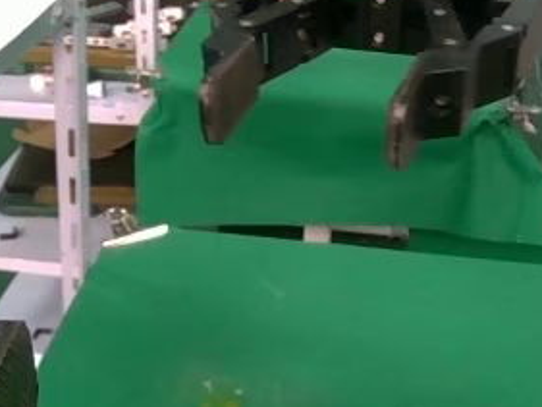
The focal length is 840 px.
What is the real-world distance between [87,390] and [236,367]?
4.98 inches

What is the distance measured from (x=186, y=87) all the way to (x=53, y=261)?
0.538 m

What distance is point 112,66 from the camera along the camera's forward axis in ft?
4.978

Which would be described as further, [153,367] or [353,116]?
[353,116]

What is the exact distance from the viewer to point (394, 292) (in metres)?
0.826

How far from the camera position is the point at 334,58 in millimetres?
1467

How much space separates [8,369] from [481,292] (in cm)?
74.7

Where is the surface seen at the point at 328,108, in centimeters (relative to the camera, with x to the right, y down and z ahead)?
(9.0, -14.6, 135.7)

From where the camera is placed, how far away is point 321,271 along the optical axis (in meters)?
0.852

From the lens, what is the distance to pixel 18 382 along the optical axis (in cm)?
13.9

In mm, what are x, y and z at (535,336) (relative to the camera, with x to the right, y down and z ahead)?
(244, 124, 775)

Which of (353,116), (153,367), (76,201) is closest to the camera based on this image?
(153,367)

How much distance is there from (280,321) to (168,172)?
25.82 inches

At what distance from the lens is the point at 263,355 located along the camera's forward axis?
0.724 metres

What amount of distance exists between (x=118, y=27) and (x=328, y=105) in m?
0.476

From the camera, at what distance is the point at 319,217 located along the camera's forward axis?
146.2 cm

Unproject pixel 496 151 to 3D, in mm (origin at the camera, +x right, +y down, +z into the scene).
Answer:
(367, -82, 1399)

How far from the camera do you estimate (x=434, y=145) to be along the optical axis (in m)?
1.399

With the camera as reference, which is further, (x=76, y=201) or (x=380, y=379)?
(x=76, y=201)

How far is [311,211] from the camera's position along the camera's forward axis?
57.27 inches

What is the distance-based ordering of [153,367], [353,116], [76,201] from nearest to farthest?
1. [153,367]
2. [76,201]
3. [353,116]

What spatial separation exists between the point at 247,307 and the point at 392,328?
0.446 ft

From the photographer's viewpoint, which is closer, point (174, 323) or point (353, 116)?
point (174, 323)
